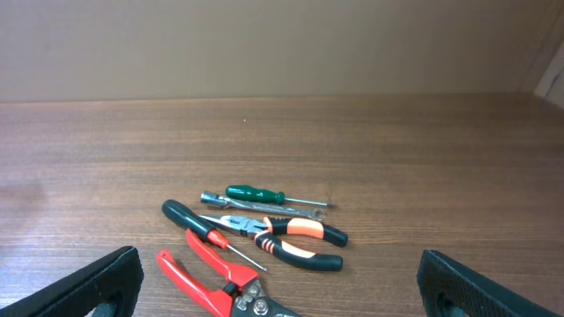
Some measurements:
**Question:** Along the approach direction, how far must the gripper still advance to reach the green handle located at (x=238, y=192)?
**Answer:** 8.8 inches

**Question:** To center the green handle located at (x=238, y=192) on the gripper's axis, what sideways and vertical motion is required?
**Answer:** left 2.0 inches, down 4.3 inches

